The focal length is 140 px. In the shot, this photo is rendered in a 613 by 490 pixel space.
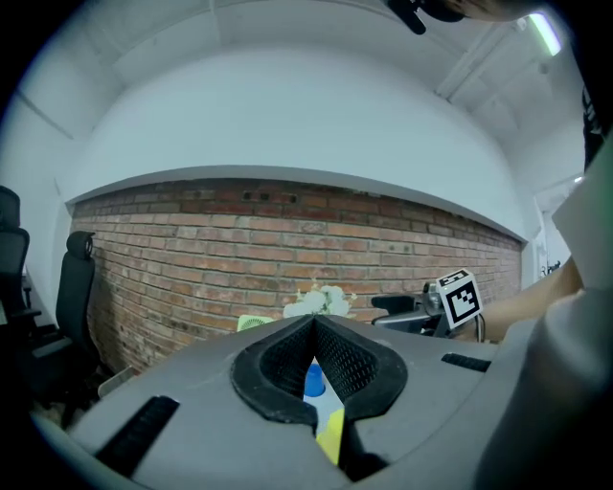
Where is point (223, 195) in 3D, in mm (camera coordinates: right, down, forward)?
(-374, -210, 552)

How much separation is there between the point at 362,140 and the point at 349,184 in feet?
0.639

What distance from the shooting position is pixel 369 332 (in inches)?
3.00

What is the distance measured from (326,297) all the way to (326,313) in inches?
2.00

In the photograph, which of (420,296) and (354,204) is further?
(354,204)

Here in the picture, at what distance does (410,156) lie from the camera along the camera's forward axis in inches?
20.03

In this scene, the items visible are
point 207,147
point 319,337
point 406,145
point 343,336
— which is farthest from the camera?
point 406,145

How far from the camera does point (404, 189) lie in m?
0.504

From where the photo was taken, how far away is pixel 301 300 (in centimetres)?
39.8

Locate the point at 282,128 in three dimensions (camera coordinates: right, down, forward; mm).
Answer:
(-109, -439, 458)

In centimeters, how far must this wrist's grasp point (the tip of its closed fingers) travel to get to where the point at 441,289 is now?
24.5

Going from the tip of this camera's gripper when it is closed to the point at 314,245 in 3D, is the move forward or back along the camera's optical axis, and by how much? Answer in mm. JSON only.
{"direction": "forward", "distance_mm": 456}

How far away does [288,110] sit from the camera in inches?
18.63

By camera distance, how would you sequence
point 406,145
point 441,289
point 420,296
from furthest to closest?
point 406,145, point 420,296, point 441,289

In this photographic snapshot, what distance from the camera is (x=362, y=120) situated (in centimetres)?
50.5

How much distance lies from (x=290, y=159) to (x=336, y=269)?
438mm

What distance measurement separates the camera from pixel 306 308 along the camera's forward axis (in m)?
0.349

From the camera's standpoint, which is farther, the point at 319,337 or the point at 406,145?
the point at 406,145

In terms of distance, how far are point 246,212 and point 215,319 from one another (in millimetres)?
451

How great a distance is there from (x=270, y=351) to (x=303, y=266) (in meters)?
0.489

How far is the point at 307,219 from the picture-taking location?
22.68 inches

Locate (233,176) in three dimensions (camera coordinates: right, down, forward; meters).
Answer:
(-0.309, -0.271, 0.507)

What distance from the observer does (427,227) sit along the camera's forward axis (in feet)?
2.092

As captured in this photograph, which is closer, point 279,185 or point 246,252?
point 246,252

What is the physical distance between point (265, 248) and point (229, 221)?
0.192 m

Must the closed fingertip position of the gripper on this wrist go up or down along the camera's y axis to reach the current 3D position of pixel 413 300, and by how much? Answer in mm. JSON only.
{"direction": "down", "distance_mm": 58}

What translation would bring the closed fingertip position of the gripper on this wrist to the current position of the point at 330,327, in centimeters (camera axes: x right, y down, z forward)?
(0.5, 0.1, -2.3)
